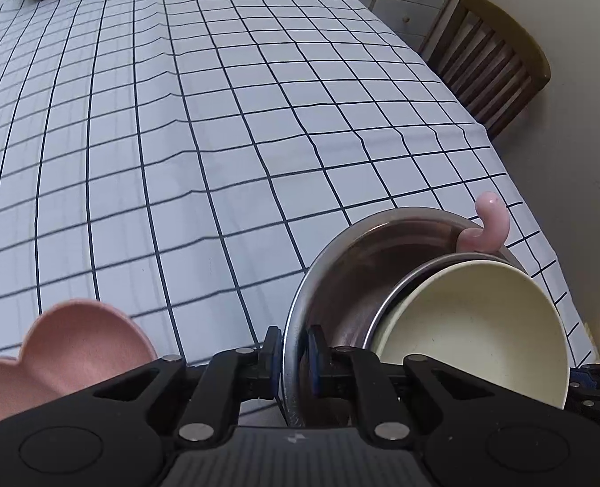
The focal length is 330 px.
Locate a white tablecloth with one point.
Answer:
(164, 157)

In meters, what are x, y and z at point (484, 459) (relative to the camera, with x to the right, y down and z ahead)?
(0.035, 0.040, 0.045)

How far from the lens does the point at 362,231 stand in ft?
0.523

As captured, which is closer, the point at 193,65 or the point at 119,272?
the point at 119,272

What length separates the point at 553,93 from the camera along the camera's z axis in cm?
66.1

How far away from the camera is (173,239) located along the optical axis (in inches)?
8.59

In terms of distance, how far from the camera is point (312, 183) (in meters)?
0.262

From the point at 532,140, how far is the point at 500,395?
3.396 ft

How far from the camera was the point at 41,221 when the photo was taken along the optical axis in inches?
7.87

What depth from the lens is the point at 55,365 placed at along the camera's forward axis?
4.90 inches

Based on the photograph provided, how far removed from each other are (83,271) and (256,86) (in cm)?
23.0

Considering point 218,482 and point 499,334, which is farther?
point 499,334

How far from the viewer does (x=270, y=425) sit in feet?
0.590

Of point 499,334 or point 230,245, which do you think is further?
point 230,245

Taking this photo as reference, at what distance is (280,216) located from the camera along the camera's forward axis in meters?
0.243

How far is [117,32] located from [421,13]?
3.347 feet

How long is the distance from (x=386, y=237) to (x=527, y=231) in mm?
245

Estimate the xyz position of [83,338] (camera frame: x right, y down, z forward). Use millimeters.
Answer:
(-106, 46, 133)
